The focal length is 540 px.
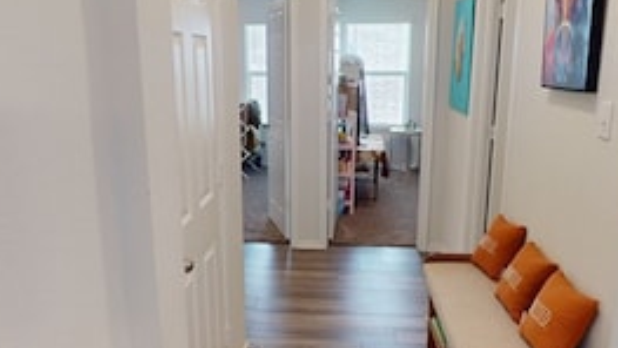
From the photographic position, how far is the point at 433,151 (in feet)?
13.8

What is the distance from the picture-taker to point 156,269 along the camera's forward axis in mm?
1150

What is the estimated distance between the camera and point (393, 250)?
4.34 m

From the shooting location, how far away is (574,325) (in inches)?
63.9

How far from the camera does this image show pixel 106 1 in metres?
1.02

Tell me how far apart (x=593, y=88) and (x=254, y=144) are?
574 cm

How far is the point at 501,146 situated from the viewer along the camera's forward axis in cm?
312

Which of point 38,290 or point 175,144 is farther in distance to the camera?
point 175,144

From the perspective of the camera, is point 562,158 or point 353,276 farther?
point 353,276

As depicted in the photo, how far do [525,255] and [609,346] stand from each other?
667 mm

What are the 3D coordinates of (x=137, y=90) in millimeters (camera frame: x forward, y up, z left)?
(1062, 164, 340)

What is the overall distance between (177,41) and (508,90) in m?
1.86

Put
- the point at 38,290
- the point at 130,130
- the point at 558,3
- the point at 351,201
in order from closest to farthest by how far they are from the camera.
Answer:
1. the point at 38,290
2. the point at 130,130
3. the point at 558,3
4. the point at 351,201

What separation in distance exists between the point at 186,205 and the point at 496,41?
7.55 feet

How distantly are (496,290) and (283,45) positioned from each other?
2.60 meters

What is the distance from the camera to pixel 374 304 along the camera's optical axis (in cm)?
335

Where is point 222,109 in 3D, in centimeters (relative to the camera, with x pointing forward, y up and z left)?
(215, 26, 35)

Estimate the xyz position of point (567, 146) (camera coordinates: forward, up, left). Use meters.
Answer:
(1.92, 0.09, -0.91)

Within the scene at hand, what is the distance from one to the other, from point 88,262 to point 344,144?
4332mm

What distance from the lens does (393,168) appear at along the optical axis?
24.7ft

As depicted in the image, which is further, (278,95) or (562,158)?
(278,95)

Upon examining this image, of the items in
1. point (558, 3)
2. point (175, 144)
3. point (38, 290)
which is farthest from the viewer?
point (558, 3)

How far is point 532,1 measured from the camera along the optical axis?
226cm
